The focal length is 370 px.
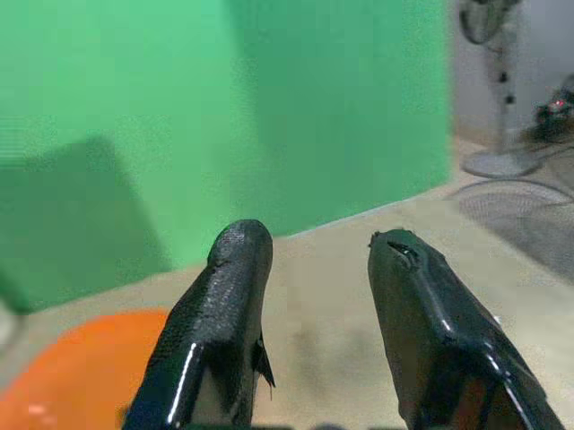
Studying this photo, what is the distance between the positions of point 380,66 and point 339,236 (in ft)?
0.70

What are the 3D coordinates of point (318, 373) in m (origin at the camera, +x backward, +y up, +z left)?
(-0.302, -0.131, -0.024)

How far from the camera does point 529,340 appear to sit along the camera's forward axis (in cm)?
28.1

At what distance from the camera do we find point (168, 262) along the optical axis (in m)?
0.49

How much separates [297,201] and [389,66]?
20.0 centimetres

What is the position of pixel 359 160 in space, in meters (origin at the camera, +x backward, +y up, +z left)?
(-0.479, 0.071, -0.091)

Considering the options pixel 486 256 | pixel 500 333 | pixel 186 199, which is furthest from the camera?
pixel 186 199

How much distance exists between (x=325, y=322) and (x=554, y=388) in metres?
0.18

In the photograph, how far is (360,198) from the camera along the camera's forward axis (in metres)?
0.50

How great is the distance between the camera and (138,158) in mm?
429

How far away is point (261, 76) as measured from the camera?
41.6 centimetres

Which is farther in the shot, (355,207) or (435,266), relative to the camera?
(355,207)

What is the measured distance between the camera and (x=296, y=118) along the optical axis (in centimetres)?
44.2

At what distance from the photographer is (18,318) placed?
461mm

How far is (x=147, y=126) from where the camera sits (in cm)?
41.6

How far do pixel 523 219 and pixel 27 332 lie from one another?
99.6cm

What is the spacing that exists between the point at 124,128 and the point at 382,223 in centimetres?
33.1

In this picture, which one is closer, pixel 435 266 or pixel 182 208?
pixel 435 266

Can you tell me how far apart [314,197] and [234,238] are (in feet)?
1.33

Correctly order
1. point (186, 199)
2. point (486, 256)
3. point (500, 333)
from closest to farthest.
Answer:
point (500, 333) < point (486, 256) < point (186, 199)

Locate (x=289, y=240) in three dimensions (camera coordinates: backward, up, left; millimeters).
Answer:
(-492, -34, 1)

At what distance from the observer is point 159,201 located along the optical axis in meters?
0.45

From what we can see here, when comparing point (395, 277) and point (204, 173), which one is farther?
point (204, 173)
